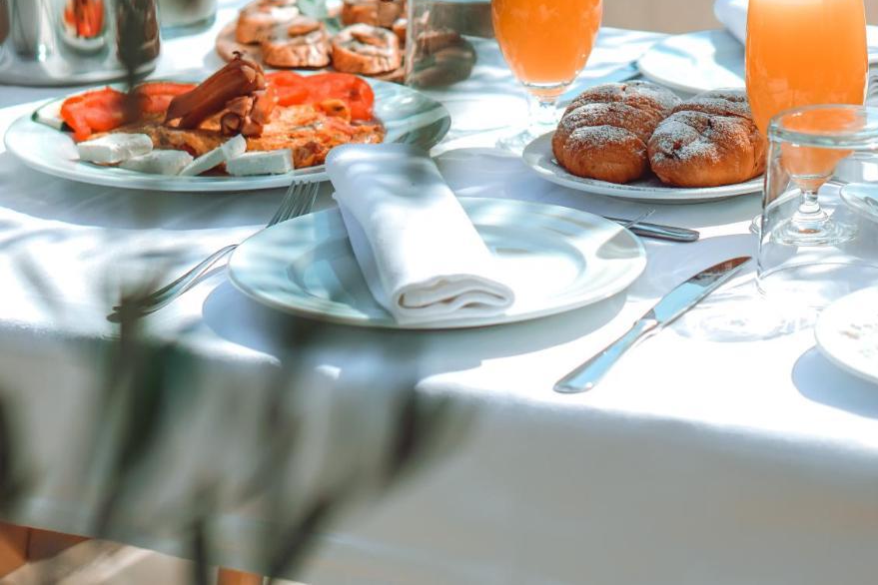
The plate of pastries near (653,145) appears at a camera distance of 1.44 meters.
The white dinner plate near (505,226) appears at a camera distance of 1.37 meters.
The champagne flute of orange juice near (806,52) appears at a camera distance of 1.46 meters.
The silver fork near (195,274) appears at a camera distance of 1.30 meters.
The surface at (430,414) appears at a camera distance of 0.67 meters.
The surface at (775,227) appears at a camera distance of 1.28 meters.
